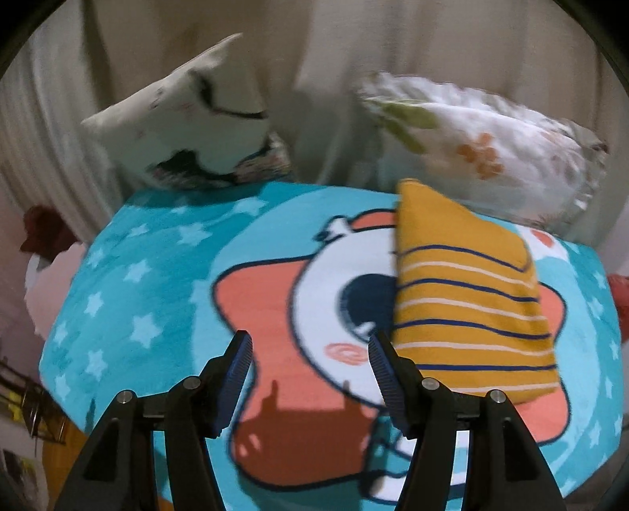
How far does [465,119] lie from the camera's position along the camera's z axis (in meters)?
0.251

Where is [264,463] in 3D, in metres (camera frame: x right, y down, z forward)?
(-0.046, 0.194, 0.163)

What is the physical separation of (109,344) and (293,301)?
28.3cm

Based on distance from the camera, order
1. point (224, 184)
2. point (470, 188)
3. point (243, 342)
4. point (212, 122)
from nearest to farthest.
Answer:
point (243, 342) → point (212, 122) → point (470, 188) → point (224, 184)

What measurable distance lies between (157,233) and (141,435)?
0.404 meters

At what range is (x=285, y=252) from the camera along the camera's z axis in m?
0.324

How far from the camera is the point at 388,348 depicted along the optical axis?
0.323 ft

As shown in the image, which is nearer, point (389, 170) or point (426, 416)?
point (426, 416)

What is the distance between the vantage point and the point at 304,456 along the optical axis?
6.64 inches

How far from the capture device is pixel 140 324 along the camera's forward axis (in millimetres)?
263

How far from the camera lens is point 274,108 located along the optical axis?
350 mm

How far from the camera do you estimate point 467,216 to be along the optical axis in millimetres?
274

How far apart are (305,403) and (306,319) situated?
0.303ft

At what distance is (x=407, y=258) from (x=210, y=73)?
1.028 ft

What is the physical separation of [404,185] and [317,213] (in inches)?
5.39

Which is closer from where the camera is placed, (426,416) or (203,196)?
(426,416)

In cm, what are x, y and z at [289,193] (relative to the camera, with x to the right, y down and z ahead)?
(-4.1, -10.6, 40.4)

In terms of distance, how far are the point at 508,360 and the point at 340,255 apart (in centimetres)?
23.8

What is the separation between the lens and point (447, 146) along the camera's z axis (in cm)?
28.6

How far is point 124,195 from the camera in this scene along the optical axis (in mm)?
456

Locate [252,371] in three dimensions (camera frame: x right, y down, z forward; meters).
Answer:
(-0.064, 0.119, 0.226)

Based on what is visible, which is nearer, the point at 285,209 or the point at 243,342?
the point at 243,342

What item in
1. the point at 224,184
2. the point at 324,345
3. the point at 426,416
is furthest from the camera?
the point at 224,184
